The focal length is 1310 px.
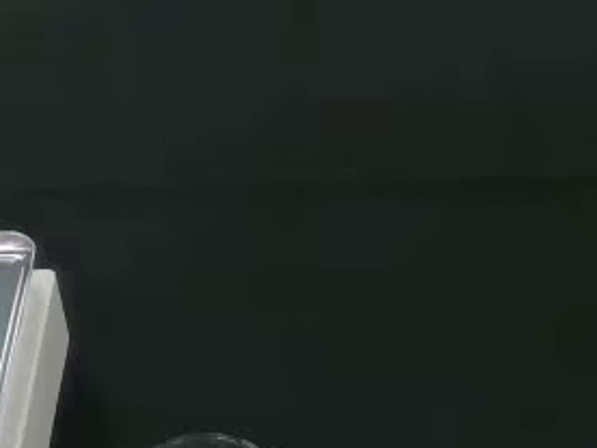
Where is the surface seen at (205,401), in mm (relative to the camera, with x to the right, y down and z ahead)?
(-47, 90, 663)

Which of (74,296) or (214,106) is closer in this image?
(74,296)

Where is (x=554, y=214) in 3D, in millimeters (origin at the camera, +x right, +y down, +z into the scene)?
(152, -6, 775)

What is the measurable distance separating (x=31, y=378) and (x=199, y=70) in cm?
34.4

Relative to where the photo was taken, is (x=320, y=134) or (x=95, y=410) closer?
(x=95, y=410)

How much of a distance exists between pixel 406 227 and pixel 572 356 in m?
0.132

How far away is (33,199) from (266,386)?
0.210 metres

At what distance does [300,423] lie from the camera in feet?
2.138

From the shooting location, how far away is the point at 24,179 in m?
0.805

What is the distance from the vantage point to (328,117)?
33.56 inches

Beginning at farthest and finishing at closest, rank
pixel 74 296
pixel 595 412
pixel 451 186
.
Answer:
pixel 451 186 > pixel 74 296 > pixel 595 412

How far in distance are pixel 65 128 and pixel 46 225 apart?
9.7 centimetres

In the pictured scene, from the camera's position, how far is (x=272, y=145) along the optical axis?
83.0cm

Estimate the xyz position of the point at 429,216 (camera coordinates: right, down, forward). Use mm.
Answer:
(78, -4, 775)

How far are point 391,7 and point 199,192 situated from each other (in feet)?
0.823

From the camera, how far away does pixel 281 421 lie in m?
0.653

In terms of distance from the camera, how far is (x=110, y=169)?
0.812m

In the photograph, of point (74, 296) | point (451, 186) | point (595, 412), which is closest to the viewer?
point (595, 412)

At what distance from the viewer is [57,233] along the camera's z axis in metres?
0.766

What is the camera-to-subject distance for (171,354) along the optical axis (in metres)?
0.689

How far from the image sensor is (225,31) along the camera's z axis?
93.4cm

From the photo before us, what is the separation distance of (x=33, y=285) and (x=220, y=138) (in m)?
0.217

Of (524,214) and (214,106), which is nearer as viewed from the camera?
(524,214)
